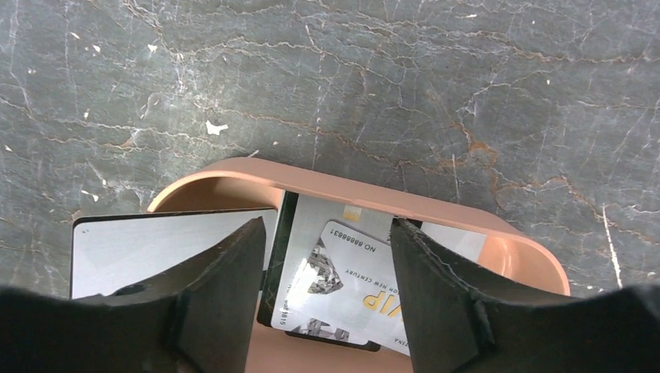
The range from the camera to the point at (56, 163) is 17.6 centimetres.
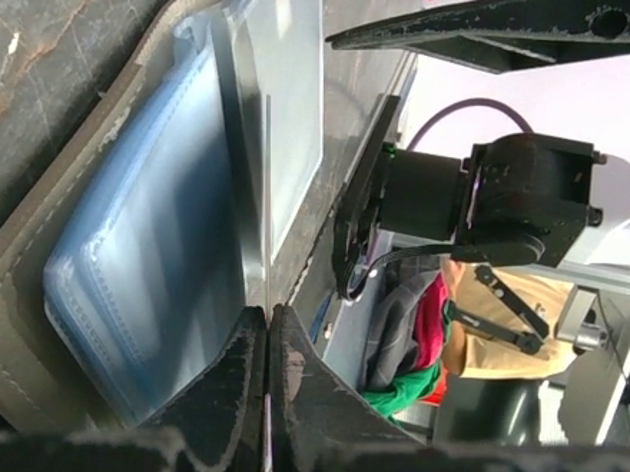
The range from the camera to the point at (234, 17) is 12.7 centimetres.
